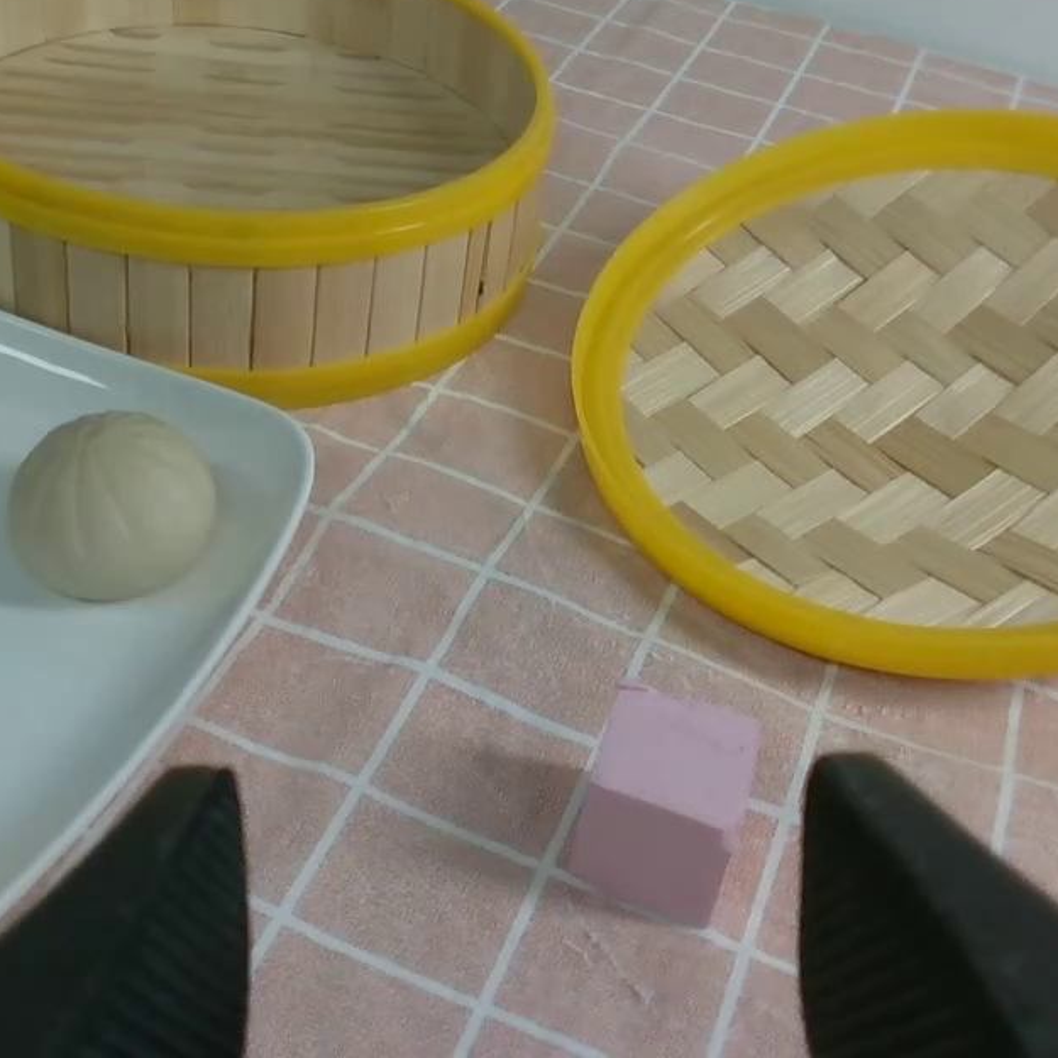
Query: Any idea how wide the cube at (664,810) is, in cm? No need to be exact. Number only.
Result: 3
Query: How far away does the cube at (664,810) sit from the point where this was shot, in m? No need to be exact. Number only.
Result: 0.33
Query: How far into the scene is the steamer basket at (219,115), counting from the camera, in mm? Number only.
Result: 569
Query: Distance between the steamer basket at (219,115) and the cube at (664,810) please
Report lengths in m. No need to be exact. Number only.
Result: 0.34
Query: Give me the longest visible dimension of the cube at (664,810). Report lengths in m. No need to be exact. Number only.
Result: 0.05
